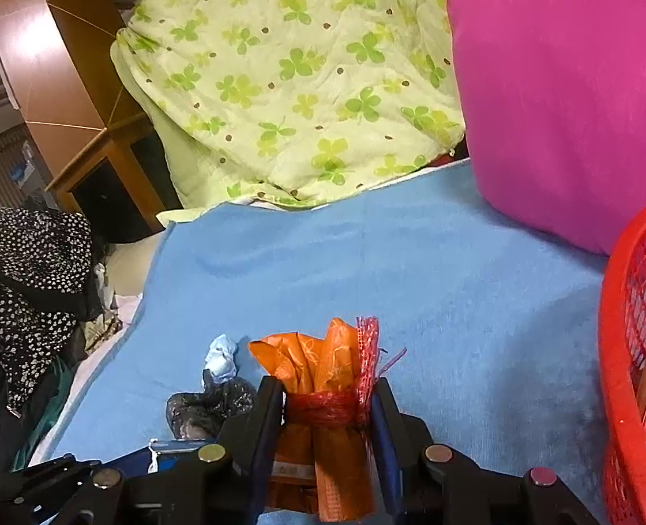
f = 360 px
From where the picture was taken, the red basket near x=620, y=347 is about 92mm away.
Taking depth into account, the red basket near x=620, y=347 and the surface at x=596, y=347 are 171mm apart.
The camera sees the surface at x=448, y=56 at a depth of 646mm.
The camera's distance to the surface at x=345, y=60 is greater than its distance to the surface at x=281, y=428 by 748mm.
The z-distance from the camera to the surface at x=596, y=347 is 216mm.
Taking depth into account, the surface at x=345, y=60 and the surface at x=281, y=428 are 960mm apart.
